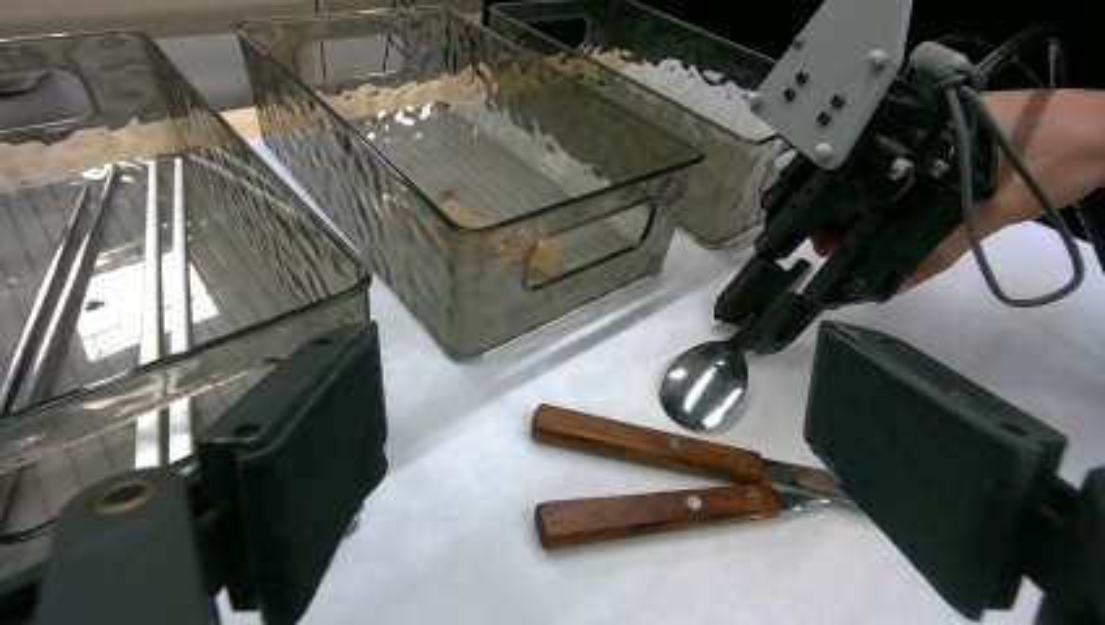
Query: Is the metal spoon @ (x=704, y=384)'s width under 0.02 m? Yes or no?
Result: No
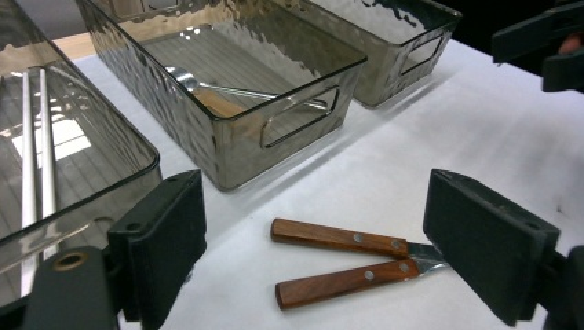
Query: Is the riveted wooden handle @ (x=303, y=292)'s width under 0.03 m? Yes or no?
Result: Yes
